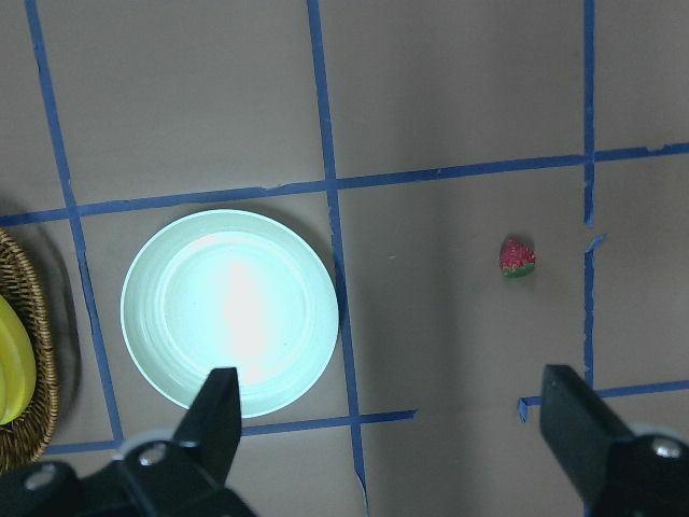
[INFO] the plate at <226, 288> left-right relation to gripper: left
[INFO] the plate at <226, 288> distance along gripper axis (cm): 30
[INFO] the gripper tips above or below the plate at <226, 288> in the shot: below
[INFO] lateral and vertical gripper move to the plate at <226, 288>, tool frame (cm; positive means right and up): (-14, -5)
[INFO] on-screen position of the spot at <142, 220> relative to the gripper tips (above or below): above
